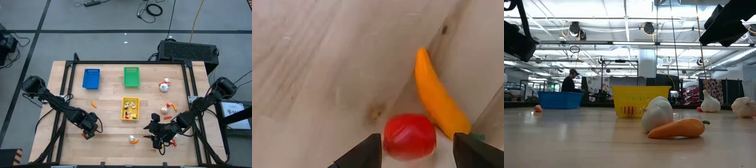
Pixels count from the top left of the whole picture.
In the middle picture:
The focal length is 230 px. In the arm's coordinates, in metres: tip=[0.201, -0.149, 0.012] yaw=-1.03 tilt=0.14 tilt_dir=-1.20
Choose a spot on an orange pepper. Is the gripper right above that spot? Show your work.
Orange pepper: pixel (440, 103)
Where the gripper would land: (416, 145)
Gap right in the picture ~ 0.014 m
Gap up in the picture ~ 0.017 m
Picture right, in the arm's axes = (cos(yaw), sin(yaw)) = (cos(-1.03), sin(-1.03)) = (0.515, -0.857)
Picture up, in the arm's axes = (-sin(yaw), cos(yaw)) = (0.857, 0.515)
Move = gap right * picture right + gap up * picture up = 0.014 * (0.515, -0.857) + 0.017 * (0.857, 0.515) = (0.022, -0.003) m
New position = tip + move = (0.201, -0.149) + (0.022, -0.003) = (0.223, -0.152) m
Distance to move = sqrt(0.022**2 + (-0.003)**2) = 0.022 m
Lined up (within 0.02 m)? 0.022 >= 0.02, so no
